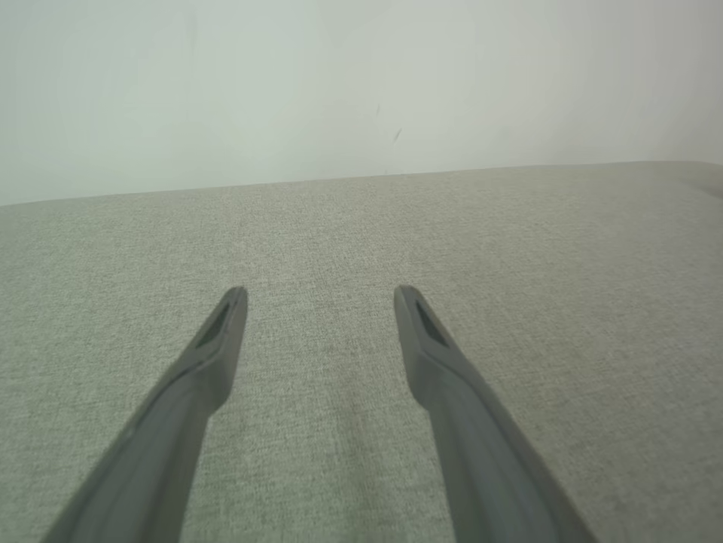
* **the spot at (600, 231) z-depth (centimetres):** 30.8
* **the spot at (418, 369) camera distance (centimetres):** 8.9
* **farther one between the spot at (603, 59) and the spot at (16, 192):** spot at (603, 59)
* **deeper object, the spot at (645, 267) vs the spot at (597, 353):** spot at (645, 267)
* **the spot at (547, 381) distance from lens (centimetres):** 18.5
